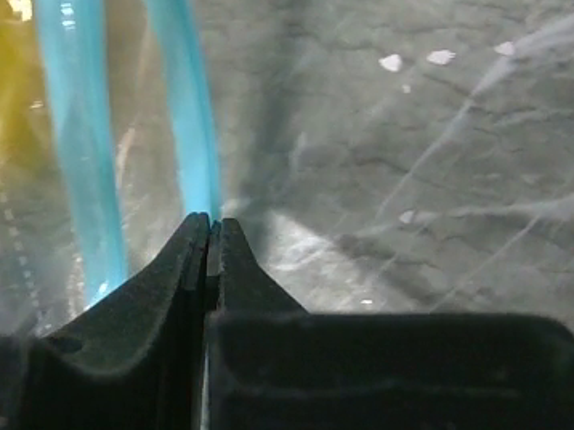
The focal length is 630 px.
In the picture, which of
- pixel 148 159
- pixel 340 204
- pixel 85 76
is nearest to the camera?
pixel 85 76

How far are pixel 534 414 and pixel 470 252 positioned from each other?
0.114 metres

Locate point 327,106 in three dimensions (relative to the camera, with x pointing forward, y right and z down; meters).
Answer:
(0.151, 0.010, -0.026)

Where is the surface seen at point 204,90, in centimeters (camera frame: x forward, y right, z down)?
(16.1, -2.2, -3.2)

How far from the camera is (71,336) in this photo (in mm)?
79

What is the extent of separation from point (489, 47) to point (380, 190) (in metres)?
0.040

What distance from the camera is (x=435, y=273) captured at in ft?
0.488

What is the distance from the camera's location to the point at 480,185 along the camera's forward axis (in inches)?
5.48

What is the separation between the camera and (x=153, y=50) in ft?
0.560

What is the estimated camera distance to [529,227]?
0.448 ft

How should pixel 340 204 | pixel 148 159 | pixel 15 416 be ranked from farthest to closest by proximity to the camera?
1. pixel 148 159
2. pixel 340 204
3. pixel 15 416

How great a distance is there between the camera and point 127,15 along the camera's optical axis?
6.73 inches

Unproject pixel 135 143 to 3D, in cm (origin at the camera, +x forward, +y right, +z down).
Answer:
(18.2, -4.5, -2.1)

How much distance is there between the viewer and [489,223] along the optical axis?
0.140 metres

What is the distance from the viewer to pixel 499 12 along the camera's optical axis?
0.420 feet

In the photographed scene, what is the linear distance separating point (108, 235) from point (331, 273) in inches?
2.27

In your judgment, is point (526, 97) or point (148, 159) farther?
point (148, 159)

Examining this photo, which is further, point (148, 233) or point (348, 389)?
point (148, 233)

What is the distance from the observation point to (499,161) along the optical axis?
136mm

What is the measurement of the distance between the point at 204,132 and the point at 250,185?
0.73 inches

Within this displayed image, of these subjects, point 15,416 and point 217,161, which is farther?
point 217,161

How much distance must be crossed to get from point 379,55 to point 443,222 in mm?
40

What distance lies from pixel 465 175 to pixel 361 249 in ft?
0.103
